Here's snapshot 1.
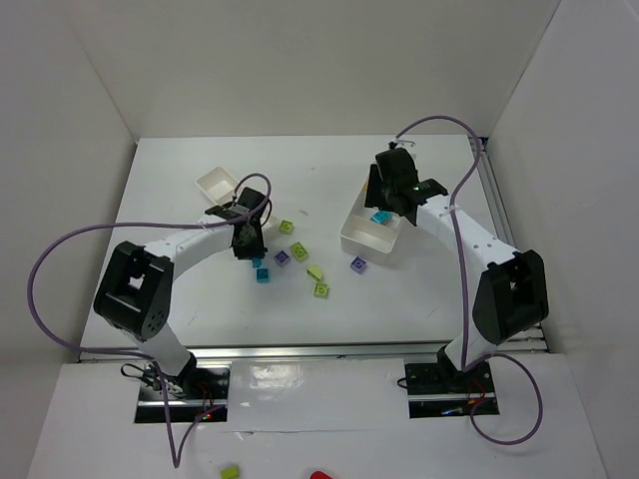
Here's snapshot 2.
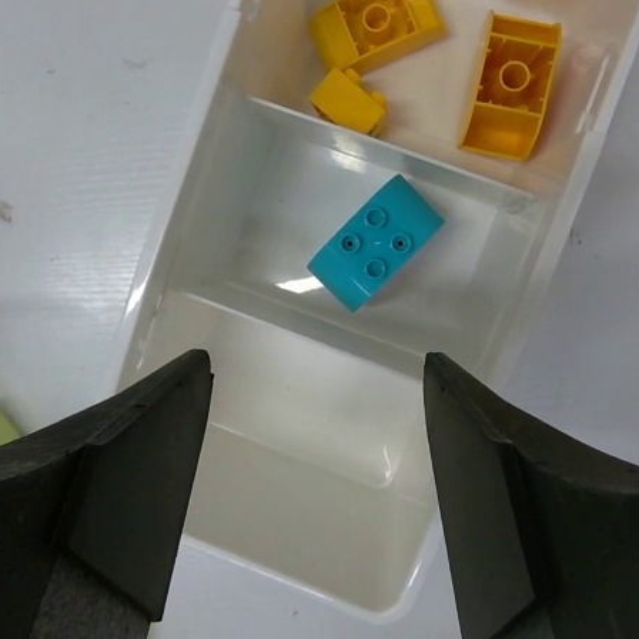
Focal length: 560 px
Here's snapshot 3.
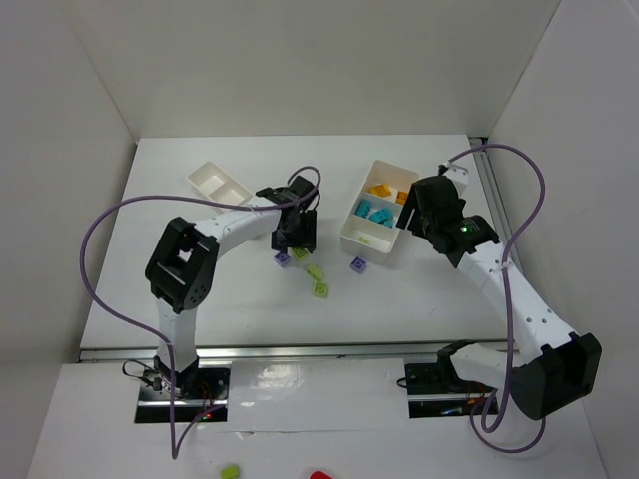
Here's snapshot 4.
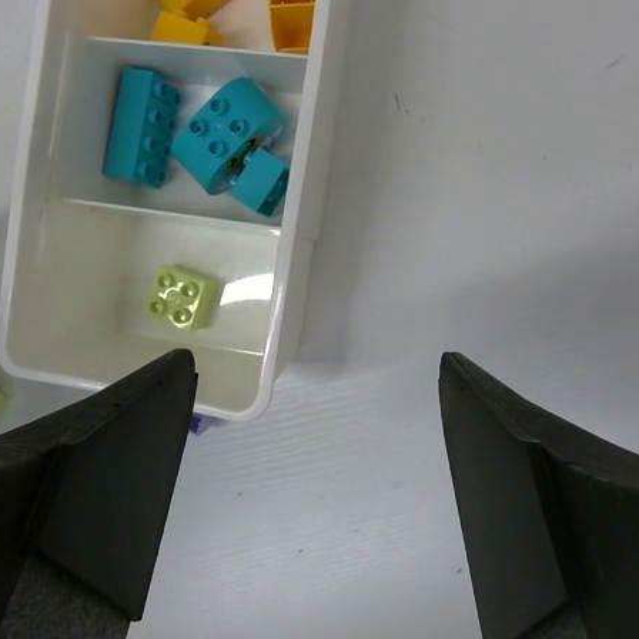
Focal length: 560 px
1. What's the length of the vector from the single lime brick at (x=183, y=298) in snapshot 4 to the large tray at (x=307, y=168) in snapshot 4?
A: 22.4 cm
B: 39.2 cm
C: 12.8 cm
C
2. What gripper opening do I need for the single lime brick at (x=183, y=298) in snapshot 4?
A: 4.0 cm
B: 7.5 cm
A
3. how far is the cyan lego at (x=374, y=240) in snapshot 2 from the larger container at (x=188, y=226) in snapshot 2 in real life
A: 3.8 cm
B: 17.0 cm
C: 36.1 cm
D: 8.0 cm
D
